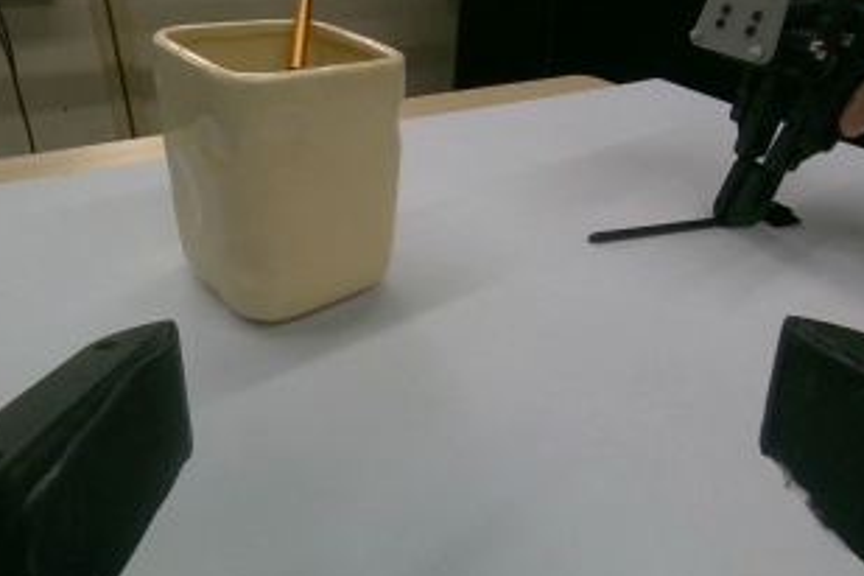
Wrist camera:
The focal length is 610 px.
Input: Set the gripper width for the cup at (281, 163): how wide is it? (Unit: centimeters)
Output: Best guess: 9.9 centimeters.
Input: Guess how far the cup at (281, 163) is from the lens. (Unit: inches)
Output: Close to 8.8 inches.
